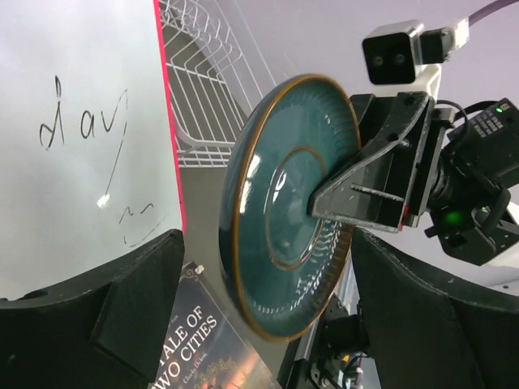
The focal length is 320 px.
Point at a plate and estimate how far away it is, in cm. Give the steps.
Location: (284, 203)
Edges: (273, 340), (301, 75)
Apparent size = √((301 - 273)² + (340 - 75)²) = 266 px
True size ≈ 12.6 cm
Distance from the camera = focal length · true size / apparent size = 320 · 12.6 / 266 = 15.2 cm
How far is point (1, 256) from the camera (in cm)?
19.1
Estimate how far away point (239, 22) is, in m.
0.69
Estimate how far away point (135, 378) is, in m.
0.10
